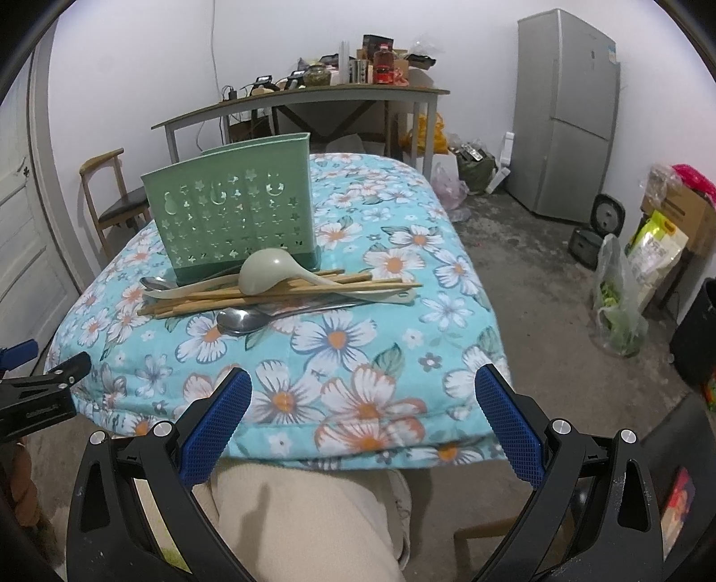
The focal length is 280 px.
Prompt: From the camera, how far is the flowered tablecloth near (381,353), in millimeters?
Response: 213 millimeters.

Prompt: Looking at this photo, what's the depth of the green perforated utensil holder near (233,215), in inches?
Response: 9.5 inches.

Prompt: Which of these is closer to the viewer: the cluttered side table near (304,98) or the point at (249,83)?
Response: The cluttered side table near (304,98).

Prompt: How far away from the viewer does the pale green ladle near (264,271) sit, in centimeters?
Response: 23.3 centimeters.

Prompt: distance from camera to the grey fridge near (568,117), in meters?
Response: 1.118 meters.

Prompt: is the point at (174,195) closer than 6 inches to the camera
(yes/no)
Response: No.

